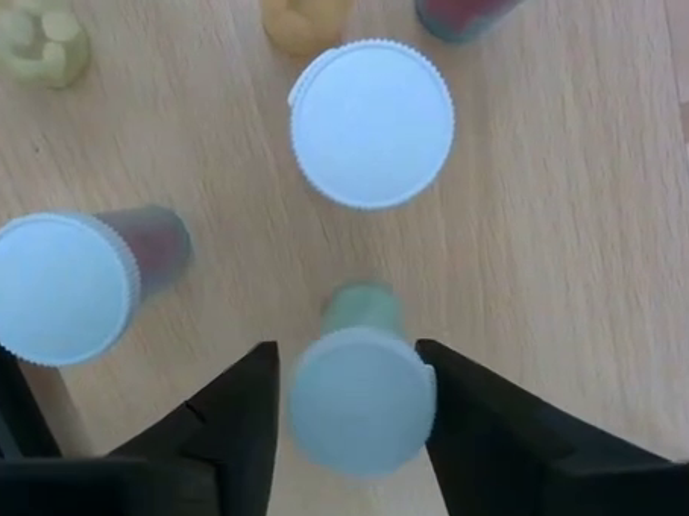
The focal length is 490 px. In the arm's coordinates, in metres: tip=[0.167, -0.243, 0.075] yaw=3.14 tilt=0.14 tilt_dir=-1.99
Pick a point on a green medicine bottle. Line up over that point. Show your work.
Green medicine bottle: pixel (360, 402)
Spot straight below the gripper: (346, 363)
Error right in the image ≈ -0.001 m
Error up in the image ≈ 0.002 m
Image right, in the arm's axes = (cos(yaw), sin(yaw)) = (cos(3.14), sin(3.14)) = (-1.000, 0.002)
Image up, in the arm's axes = (-sin(yaw), cos(yaw)) = (-0.002, -1.000)
Move = error right · image right + error up · image up = -0.001 · (-1.000, 0.002) + 0.002 · (-0.002, -1.000) = (0.001, -0.002) m
New position = tip + move = (0.167, -0.243) + (0.001, -0.002) = (0.168, -0.245) m
Length of the move = √(0.001² + (-0.002)²) = 0.002 m
Already lined up (within 0.02 m)? 0.002 < 0.02, so yes
